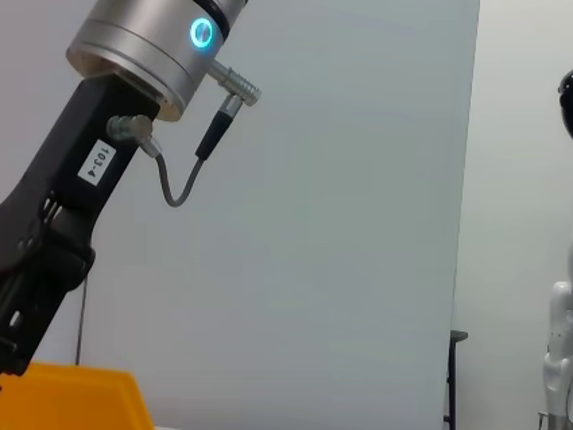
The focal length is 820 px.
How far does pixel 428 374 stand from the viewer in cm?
86.2

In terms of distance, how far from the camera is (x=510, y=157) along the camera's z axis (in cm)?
276.7

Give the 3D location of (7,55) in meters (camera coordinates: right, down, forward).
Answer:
(-0.262, -0.150, 0.788)

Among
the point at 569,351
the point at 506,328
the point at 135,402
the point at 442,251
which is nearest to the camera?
the point at 135,402

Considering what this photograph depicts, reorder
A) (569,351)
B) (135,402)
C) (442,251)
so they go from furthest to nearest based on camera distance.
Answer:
(569,351) > (442,251) > (135,402)

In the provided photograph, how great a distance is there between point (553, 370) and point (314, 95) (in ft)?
5.979

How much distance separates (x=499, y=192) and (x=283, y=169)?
79.14 inches

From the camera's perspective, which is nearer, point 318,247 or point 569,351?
point 318,247

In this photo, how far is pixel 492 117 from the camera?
109.88 inches

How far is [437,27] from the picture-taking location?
86.6 cm

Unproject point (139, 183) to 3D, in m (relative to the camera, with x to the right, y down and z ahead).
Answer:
(-0.163, -0.035, 0.922)

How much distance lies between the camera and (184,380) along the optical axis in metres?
0.914

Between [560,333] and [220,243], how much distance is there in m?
1.751

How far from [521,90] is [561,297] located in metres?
0.775

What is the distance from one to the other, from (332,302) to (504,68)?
2.126m

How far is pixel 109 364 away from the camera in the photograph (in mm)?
931

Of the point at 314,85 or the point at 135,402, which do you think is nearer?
the point at 135,402

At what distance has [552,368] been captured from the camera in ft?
7.980

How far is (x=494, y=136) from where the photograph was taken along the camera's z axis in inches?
109.65

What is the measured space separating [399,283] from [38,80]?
0.415 meters

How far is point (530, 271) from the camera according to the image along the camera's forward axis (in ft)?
8.950

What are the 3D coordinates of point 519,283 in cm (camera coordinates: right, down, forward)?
(78.1, 23.1, 273.4)

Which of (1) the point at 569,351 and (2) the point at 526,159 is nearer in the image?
(1) the point at 569,351
